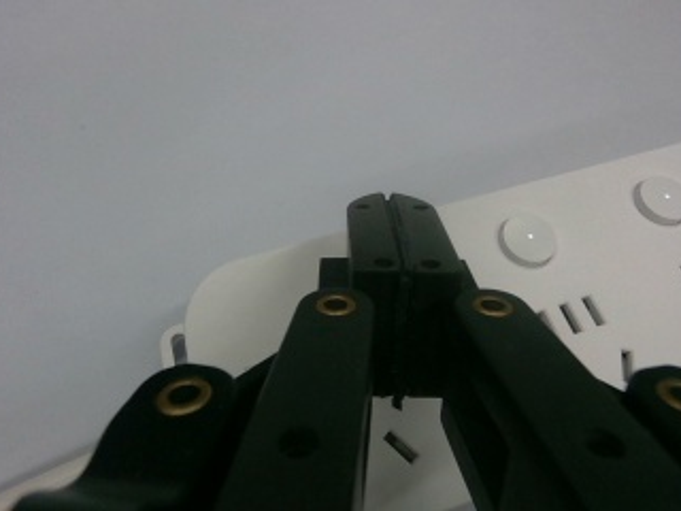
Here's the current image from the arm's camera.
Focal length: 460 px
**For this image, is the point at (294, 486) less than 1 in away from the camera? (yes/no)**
No.

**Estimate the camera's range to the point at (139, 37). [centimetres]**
Around 20.6 cm.

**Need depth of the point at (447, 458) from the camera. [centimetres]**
Around 8.3 cm.

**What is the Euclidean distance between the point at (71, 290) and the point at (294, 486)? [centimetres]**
Around 13.0 cm.

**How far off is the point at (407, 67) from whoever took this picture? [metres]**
Around 0.198 m.

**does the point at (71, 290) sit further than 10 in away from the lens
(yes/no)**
No.

